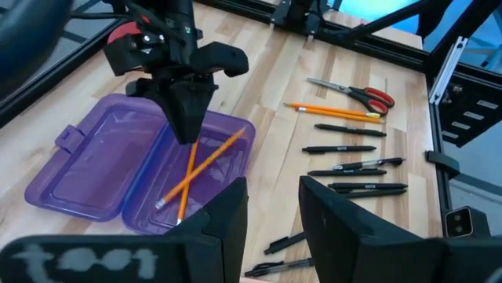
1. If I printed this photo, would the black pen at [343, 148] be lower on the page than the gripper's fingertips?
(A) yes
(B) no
B
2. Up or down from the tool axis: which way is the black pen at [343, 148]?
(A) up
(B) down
B
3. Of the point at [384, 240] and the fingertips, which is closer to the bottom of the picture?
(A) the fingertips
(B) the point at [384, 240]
B
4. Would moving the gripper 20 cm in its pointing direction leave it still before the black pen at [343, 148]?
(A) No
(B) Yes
B
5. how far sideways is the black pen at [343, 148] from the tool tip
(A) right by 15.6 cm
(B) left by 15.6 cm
A
